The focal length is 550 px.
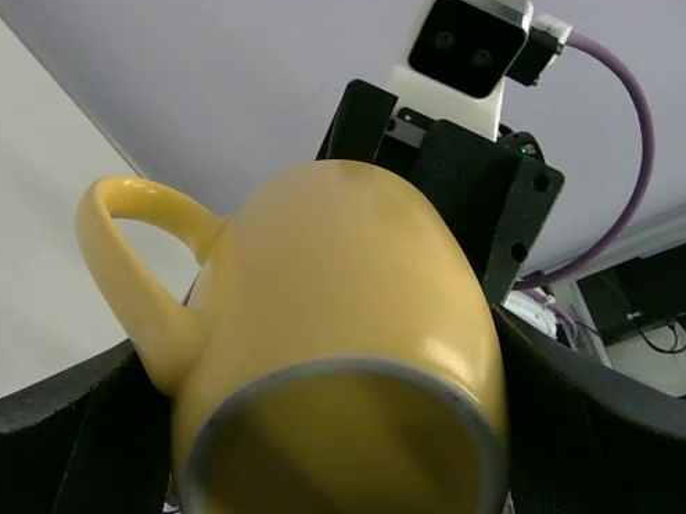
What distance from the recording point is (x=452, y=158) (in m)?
0.237

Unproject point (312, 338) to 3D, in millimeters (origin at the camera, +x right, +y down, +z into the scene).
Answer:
(-5, 13, 86)

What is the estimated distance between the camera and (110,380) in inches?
3.83

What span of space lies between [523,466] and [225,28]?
2.170ft

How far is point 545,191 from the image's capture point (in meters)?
0.227

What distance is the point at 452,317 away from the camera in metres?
0.098

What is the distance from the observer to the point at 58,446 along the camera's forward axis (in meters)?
0.081

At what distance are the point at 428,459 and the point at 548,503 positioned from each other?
0.027 meters

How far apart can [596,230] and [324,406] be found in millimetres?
815

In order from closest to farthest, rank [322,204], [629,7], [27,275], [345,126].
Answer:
[322,204] < [345,126] < [27,275] < [629,7]

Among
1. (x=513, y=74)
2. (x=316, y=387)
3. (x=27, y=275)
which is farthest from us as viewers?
(x=27, y=275)

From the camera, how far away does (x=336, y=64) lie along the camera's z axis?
2.222 ft

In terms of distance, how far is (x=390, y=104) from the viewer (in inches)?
8.85

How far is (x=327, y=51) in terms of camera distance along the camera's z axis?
0.668 meters

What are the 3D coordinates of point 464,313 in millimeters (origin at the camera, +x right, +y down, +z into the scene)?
(23, 11, 101)

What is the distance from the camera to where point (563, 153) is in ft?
2.405

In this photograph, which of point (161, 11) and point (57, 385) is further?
point (161, 11)

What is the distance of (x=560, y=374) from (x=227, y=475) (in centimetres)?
6.0

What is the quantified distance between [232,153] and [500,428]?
71.2 cm

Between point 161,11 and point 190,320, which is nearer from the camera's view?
point 190,320

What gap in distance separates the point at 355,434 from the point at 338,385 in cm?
1.1

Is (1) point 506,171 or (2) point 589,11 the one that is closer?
(1) point 506,171

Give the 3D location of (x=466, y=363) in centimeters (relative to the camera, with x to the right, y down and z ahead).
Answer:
(2.1, 1.8, 9.1)
